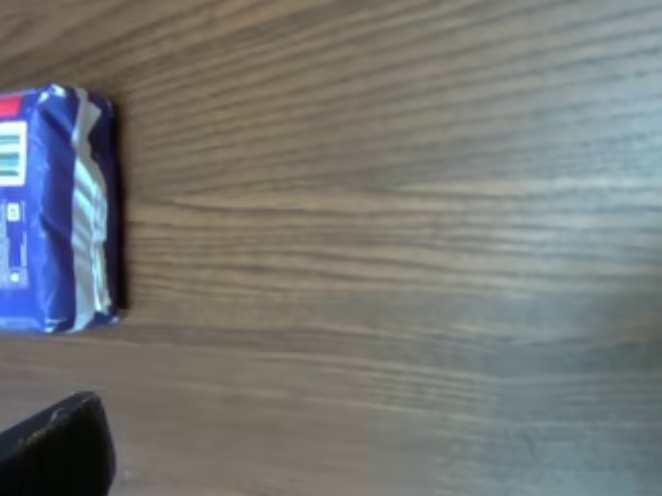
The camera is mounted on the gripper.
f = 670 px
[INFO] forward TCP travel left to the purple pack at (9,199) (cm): 24.2
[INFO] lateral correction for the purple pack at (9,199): left
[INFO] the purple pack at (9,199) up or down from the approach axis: down
